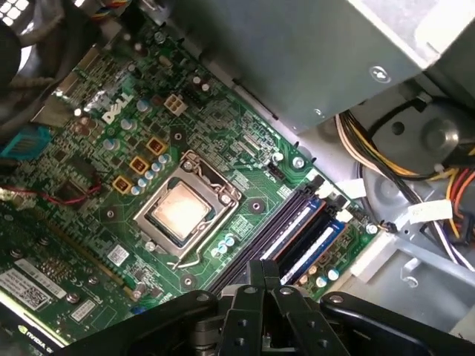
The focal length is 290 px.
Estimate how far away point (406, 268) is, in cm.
20.9
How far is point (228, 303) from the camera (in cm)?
11.8
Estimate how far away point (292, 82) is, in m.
0.137
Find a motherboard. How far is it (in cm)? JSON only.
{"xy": [162, 185], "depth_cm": 20.8}
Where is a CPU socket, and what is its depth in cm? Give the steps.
Location: (197, 199)
Edges: (157, 243), (218, 172)
Size in pixels = √((218 − 157)² + (243 − 172)²) = 94 px
Real size ≈ 6.7 cm
Distance from the camera = focal length × real size ÷ size in pixels = 290 × 6.7 ÷ 94 = 20.7 cm
